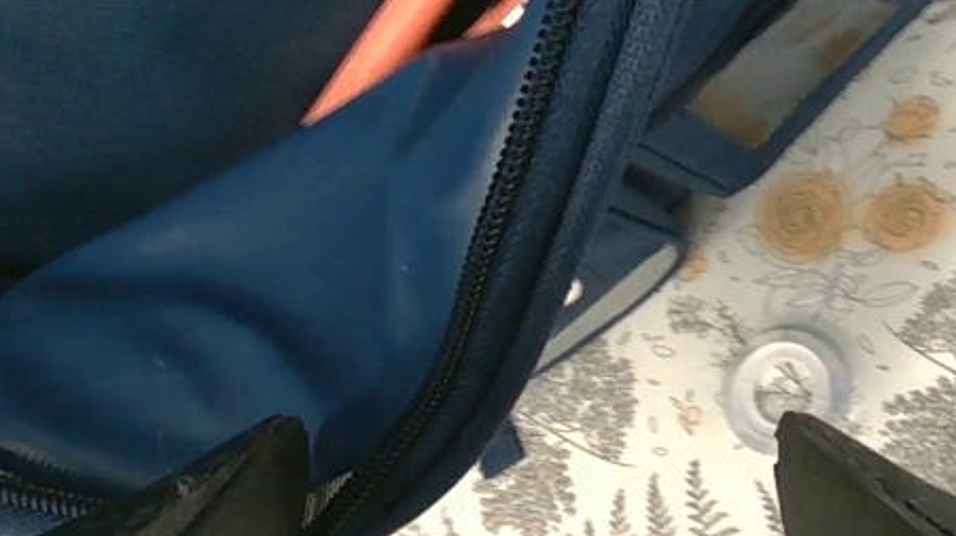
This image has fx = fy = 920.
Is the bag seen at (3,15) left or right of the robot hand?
left

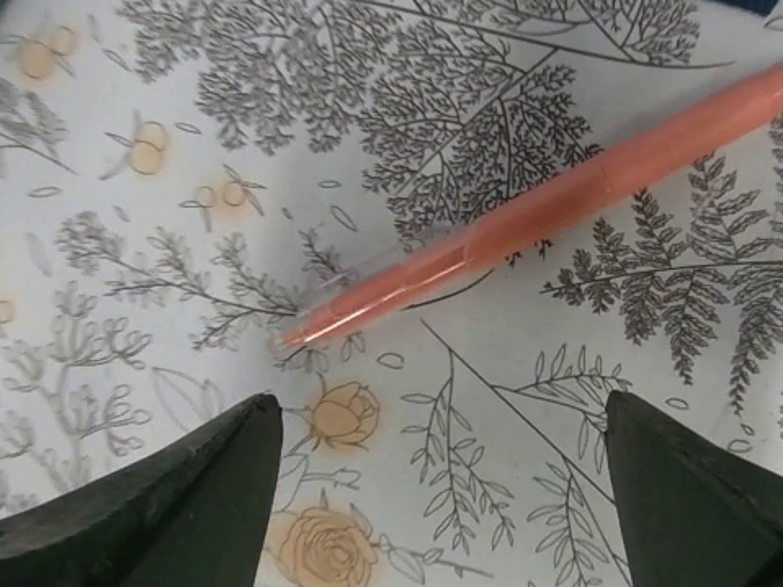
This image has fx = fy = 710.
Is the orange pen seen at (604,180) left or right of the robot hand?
right

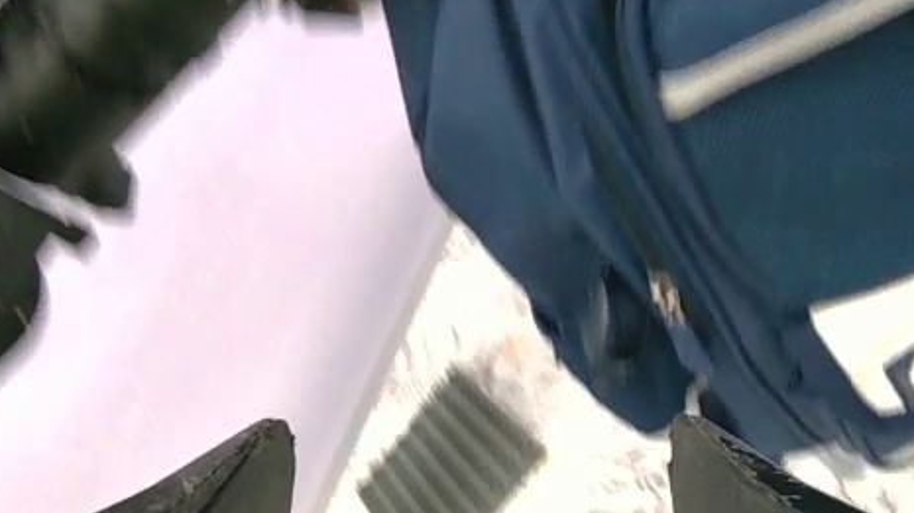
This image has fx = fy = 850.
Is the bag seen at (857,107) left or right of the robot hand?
right

